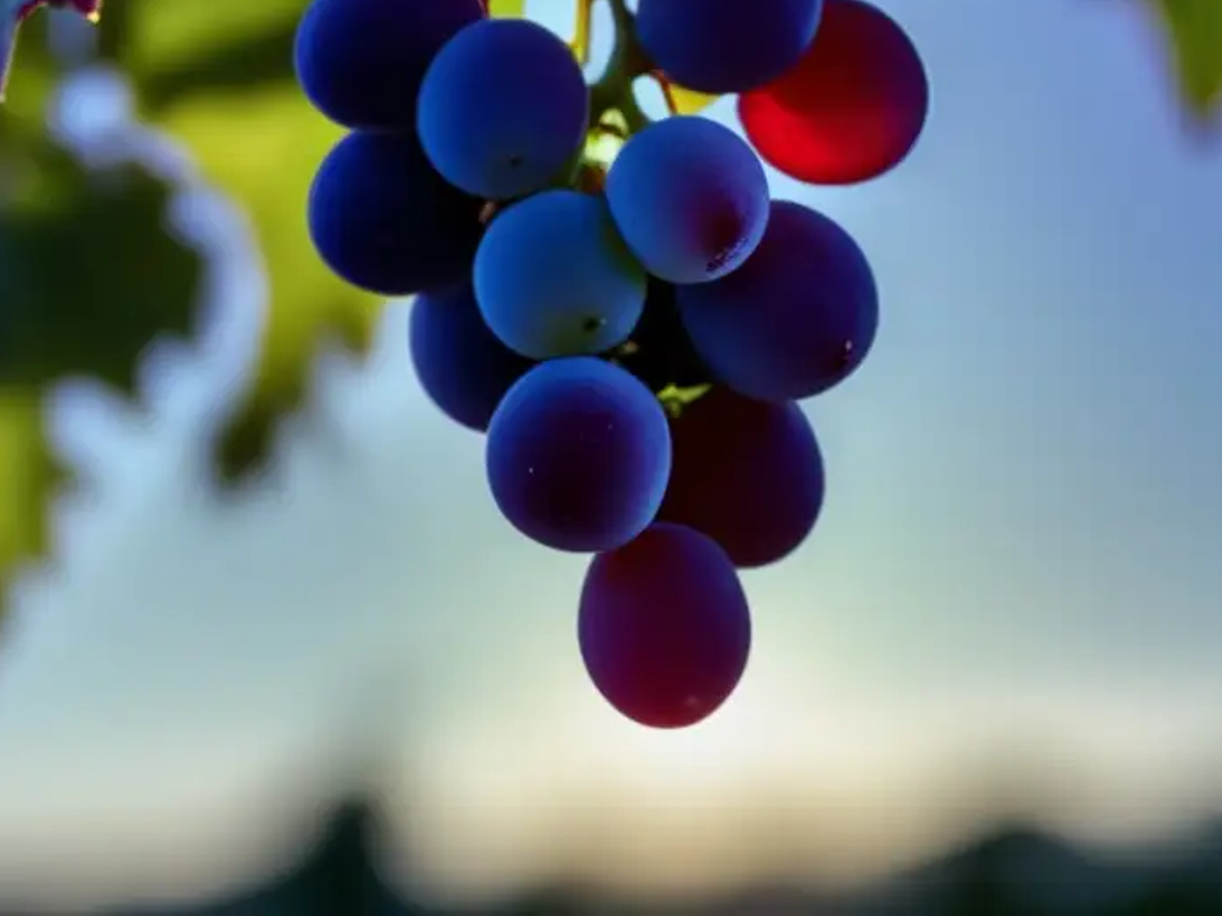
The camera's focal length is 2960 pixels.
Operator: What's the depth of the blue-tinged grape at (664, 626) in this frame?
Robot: Measured from the camera, the blue-tinged grape at (664, 626) is 25.2 cm away.
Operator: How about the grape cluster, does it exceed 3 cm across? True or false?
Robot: true
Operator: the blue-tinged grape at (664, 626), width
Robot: To grasp the blue-tinged grape at (664, 626), the gripper must open about 1.5 cm.
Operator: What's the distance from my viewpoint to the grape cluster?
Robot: The estimated depth of the grape cluster from the camera is 25.5 cm.
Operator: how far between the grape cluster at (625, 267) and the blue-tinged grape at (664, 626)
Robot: The Euclidean distance from the grape cluster at (625, 267) to the blue-tinged grape at (664, 626) measures 3.1 cm.
